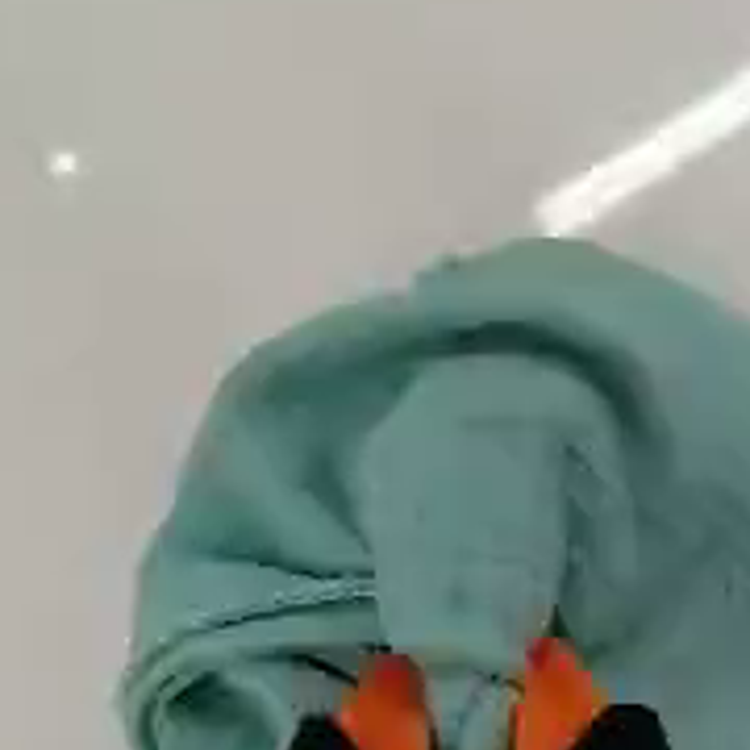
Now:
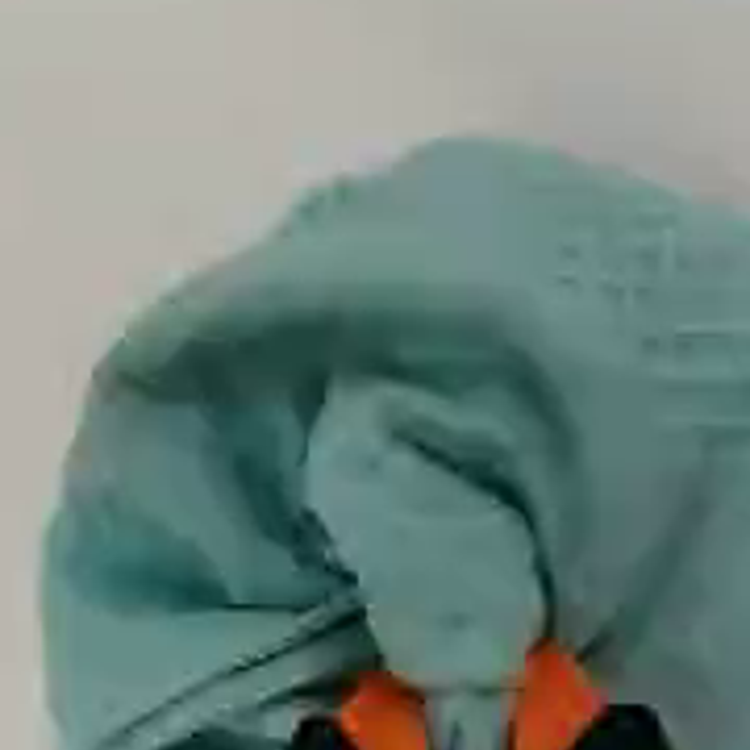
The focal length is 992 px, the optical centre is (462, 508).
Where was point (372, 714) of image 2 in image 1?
moved
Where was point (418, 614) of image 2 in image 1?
moved
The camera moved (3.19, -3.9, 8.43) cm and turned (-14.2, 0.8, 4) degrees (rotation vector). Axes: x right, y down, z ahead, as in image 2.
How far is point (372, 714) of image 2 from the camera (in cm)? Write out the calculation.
Same point in image 1: it moved, so can't triangulate
Depth by eye ≈ 13.1 cm
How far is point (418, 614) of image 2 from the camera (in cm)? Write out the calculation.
Same point in image 1: it moved, so can't triangulate
Depth by eye ≈ 13.7 cm
